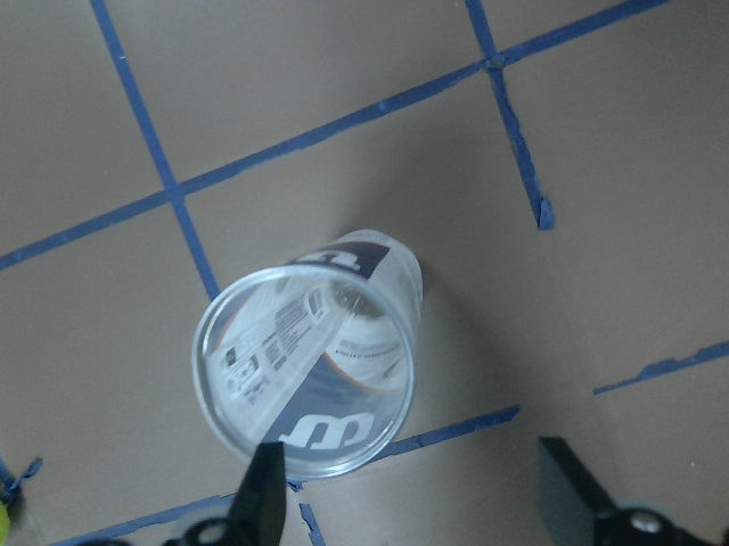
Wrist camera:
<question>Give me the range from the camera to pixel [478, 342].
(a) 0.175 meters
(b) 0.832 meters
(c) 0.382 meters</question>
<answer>(c)</answer>
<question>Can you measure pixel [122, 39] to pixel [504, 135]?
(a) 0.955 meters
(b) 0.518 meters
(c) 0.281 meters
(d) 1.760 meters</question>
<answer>(c)</answer>
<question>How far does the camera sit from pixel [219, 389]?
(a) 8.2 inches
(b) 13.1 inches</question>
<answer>(a)</answer>
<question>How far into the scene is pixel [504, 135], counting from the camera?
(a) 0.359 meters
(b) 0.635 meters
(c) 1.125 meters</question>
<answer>(a)</answer>
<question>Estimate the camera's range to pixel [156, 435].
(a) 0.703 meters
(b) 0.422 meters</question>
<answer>(b)</answer>
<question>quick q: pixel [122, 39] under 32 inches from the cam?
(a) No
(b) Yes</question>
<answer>(b)</answer>
